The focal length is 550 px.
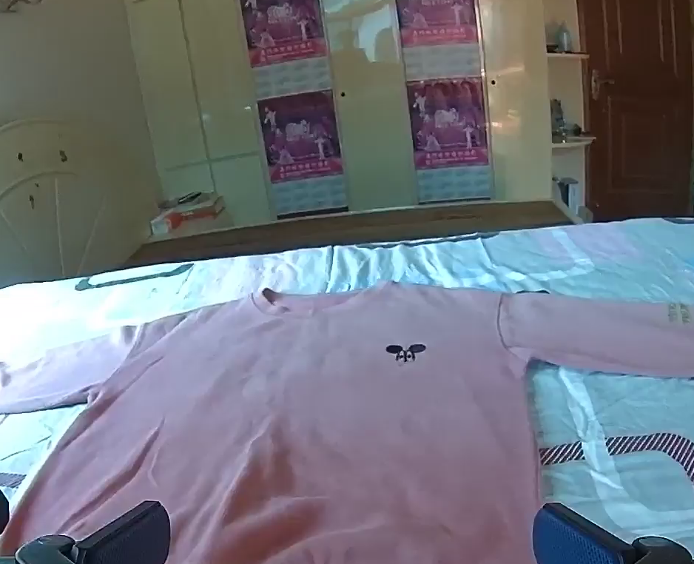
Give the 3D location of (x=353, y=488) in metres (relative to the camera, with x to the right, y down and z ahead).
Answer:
(0.005, 0.167, 0.429)

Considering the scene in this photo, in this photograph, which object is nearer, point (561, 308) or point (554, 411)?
point (554, 411)

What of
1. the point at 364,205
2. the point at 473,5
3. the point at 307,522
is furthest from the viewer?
the point at 364,205

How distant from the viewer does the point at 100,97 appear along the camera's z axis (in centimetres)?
226.9

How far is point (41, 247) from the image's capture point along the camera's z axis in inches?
67.45

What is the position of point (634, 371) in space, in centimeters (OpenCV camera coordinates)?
(30.0, 8.4, 51.7)

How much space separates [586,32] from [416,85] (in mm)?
1219

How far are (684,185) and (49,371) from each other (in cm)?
372.4

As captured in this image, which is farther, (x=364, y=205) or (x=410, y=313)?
(x=364, y=205)

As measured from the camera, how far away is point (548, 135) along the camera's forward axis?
2.708 metres

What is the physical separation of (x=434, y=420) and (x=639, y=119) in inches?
130.11

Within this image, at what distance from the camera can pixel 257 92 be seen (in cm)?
268.8

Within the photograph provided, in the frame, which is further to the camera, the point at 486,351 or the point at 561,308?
the point at 561,308

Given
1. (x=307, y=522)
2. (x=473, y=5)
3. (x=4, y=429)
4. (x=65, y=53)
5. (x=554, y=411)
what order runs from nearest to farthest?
(x=307, y=522)
(x=554, y=411)
(x=4, y=429)
(x=65, y=53)
(x=473, y=5)

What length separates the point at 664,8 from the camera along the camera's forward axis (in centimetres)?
275.6

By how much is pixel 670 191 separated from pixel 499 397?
3423 millimetres

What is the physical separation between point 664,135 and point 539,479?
136.10 inches

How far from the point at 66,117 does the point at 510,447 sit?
7.074ft

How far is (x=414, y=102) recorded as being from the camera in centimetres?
268.0

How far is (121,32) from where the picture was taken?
2.470 metres

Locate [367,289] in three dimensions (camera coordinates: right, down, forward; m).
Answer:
(0.028, 0.010, 0.762)

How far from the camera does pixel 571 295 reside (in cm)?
68.9

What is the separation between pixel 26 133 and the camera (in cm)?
165.6
